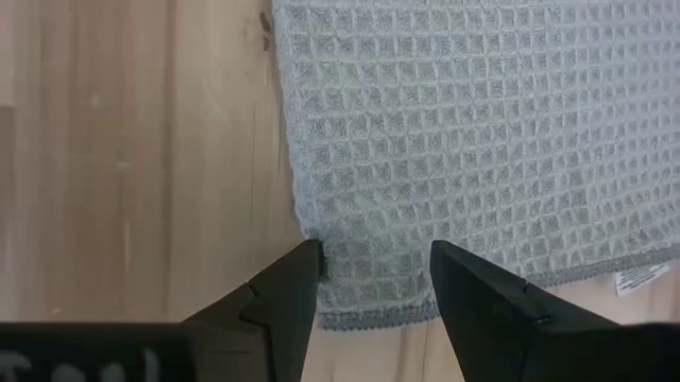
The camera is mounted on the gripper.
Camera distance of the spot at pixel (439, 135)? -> It's 11.0 cm away.
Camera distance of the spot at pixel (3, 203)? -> It's 7.7 cm away.
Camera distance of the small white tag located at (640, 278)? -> It's 14.7 cm away.
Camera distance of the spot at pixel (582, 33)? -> It's 12.1 cm away.
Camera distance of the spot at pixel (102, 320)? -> It's 8.7 cm away.
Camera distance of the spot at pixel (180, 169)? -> It's 8.7 cm away.
